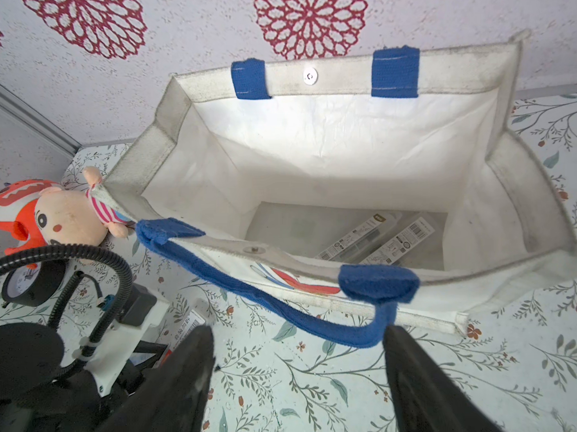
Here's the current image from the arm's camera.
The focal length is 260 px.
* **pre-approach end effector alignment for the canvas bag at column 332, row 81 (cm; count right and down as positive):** [2.9, -6.5]
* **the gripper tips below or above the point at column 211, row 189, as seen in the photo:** below
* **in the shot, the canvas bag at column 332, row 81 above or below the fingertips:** above
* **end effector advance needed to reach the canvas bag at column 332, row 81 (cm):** 20.1
